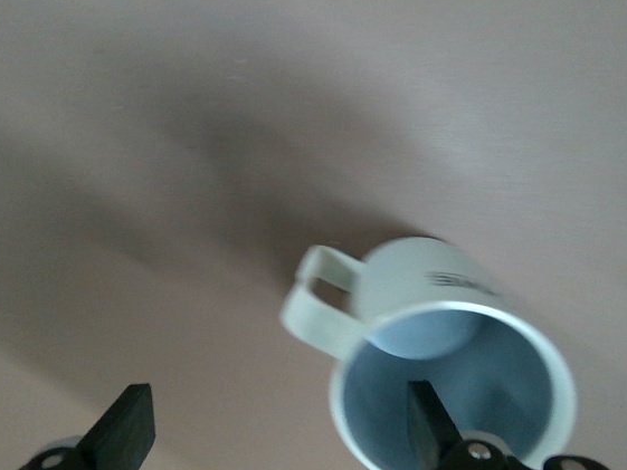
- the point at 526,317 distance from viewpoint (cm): 24
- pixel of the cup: 453,296
